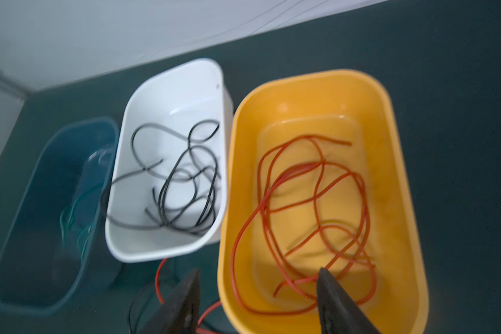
Q: need to line the fingers up with the yellow bin at x=336, y=104, which way, left or right?
A: right
Q: What's the hand-relative offset to the white bin at x=182, y=97?
A: left: 12.3 centimeters, up: 3.9 centimeters and forward: 28.3 centimeters
Q: How far are the tips of the gripper jaws from the blue bin at x=55, y=263?
A: roughly 40.3 centimeters
Q: need the TCP aimed at the yellow bin at x=336, y=104, camera frame up or down?
A: up
Q: Distance the end effector must still advance to draw level with the yellow bin at x=336, y=104?
A: roughly 19.2 centimeters
